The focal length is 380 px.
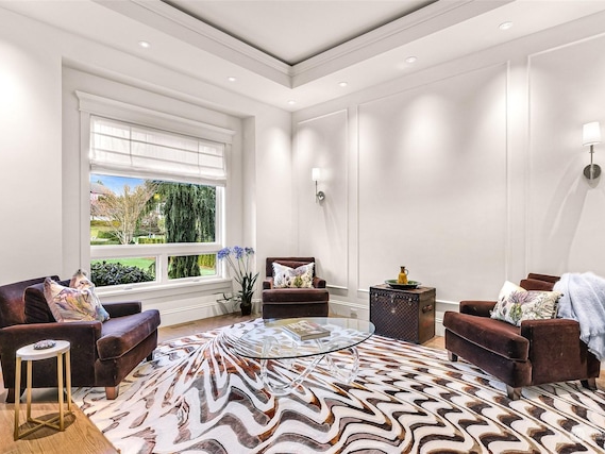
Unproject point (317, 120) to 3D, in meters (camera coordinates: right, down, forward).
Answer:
(0.22, -1.53, 5.42)

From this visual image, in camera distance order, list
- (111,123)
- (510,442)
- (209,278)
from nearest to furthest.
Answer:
(510,442) < (111,123) < (209,278)

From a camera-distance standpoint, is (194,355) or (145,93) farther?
(145,93)

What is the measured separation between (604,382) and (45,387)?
13.8 feet

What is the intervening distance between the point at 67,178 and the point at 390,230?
3.60 m

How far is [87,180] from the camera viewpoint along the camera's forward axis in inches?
159

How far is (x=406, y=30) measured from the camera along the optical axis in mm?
3716

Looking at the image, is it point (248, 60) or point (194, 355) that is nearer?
point (194, 355)

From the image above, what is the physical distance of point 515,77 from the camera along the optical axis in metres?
3.64

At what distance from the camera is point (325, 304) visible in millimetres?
4453

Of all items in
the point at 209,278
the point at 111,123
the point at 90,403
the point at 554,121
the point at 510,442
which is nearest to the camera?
the point at 510,442

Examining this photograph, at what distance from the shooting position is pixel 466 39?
3.65 metres

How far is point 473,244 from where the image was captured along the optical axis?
12.9 ft

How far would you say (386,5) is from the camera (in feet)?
11.8

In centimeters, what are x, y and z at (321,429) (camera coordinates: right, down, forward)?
(12, 122, 227)

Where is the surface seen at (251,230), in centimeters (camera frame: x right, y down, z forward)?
(-73, 5, 540)

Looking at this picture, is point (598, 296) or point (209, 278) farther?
point (209, 278)

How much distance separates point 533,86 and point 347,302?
322 cm

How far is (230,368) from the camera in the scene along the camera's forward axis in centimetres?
320

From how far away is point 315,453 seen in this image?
80.6 inches

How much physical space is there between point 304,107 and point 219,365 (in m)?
3.84

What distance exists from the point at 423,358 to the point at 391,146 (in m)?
2.50

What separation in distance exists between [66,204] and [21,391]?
72.7 inches
